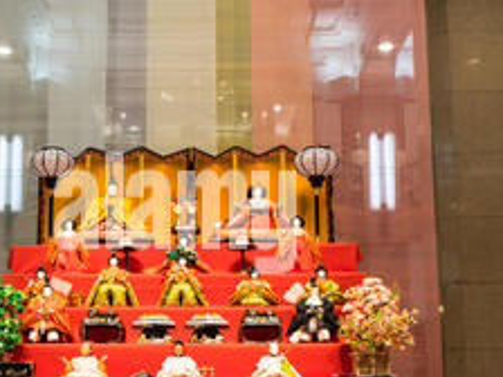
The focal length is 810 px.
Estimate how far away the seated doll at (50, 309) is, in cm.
441.0
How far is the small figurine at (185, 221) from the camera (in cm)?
662.1
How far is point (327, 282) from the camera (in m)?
4.570
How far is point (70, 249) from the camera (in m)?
5.301
